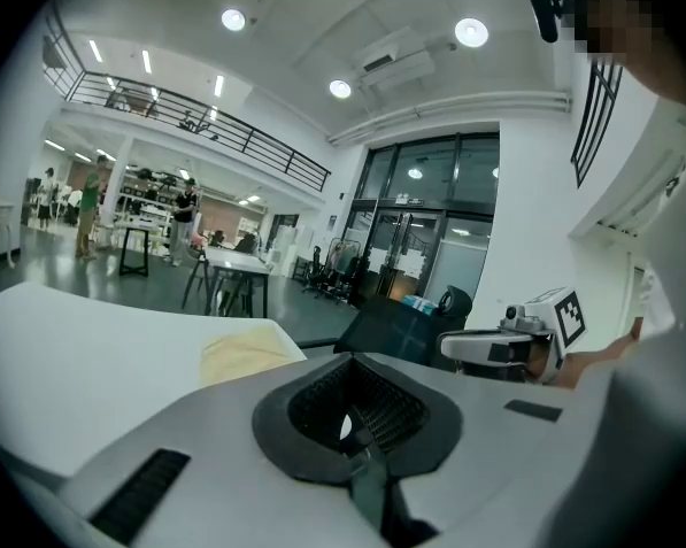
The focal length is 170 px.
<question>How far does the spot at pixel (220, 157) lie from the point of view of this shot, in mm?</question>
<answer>Its depth is about 3126 mm.</answer>
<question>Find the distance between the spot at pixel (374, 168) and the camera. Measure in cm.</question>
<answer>457.0 cm from the camera.</answer>
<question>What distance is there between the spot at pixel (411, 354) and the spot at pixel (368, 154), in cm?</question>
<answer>Just about 557.6 cm.</answer>
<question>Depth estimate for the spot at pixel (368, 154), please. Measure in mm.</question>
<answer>Maybe 4595 mm.</answer>
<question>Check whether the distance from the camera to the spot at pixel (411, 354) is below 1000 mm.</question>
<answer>Yes</answer>
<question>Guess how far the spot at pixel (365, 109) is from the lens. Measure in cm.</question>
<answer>About 361.5 cm.</answer>
